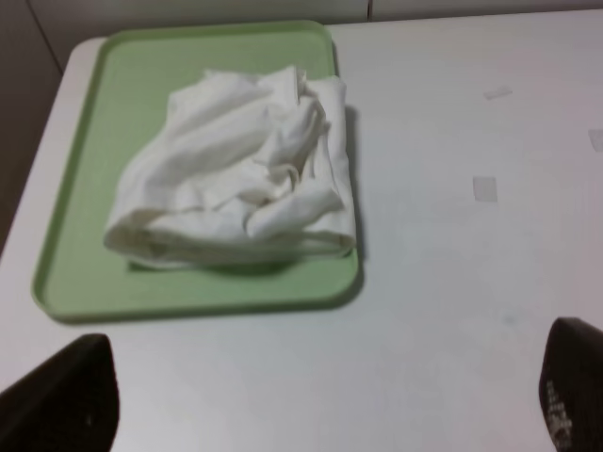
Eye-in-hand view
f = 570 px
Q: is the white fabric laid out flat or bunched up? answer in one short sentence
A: it's bunched up and wrinkled.
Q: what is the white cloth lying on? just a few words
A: on the green tray
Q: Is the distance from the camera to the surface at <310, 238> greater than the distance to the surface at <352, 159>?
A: No.
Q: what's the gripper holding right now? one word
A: nothing
